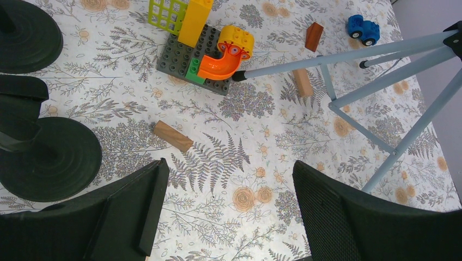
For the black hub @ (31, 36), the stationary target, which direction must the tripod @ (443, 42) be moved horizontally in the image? Left
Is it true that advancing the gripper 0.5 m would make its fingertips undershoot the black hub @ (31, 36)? No
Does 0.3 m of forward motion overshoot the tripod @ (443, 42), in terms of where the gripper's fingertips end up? Yes
